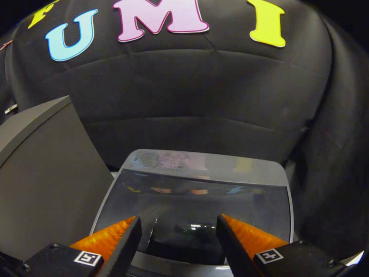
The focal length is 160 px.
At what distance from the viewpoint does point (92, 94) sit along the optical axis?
648 millimetres

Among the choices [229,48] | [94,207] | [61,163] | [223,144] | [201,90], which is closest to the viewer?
[61,163]

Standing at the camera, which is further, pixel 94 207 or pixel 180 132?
pixel 180 132

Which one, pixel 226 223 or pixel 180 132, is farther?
pixel 180 132

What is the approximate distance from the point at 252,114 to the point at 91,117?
81.3 centimetres

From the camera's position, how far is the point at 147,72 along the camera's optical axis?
58.6cm

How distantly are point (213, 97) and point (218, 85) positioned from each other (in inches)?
2.48

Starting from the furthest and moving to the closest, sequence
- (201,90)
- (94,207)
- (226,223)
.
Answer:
(201,90) → (94,207) → (226,223)

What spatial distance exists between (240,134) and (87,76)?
0.82 meters

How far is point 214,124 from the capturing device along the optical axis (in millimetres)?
715

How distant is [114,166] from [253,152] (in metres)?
0.90

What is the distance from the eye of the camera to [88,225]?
0.774 feet

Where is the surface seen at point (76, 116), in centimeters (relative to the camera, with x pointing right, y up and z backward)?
(-21.4, 5.7, -25.4)

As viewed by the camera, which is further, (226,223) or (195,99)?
(195,99)

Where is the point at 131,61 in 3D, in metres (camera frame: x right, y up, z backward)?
(-0.218, 0.378, -0.553)

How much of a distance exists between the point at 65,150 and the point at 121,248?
242 millimetres

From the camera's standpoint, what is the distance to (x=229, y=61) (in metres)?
0.53

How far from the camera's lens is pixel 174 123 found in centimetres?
73.5

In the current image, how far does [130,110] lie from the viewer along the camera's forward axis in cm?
70.4

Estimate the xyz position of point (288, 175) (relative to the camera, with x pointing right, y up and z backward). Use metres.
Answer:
(0.636, -0.234, -0.756)

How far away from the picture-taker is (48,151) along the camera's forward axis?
0.19 meters

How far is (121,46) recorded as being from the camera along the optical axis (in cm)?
50.1

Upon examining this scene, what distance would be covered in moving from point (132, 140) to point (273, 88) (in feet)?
2.52
